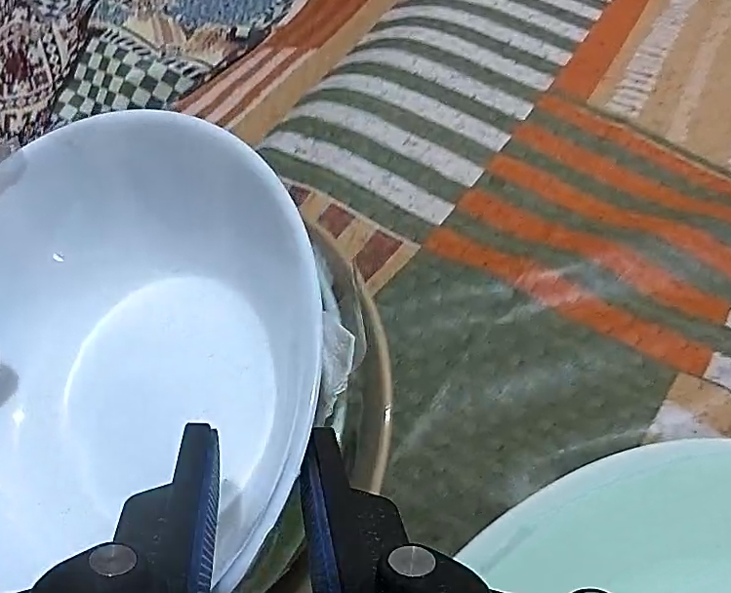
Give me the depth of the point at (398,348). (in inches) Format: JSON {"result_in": 8.2}
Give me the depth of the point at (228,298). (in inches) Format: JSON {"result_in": 6.0}
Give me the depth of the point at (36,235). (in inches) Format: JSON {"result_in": 6.2}
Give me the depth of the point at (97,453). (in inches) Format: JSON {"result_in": 6.0}
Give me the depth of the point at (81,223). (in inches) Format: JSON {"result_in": 6.2}
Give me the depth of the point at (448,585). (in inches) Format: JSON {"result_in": 2.9}
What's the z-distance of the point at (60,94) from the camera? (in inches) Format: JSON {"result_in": 20.4}
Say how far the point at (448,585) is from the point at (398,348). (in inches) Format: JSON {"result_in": 5.4}
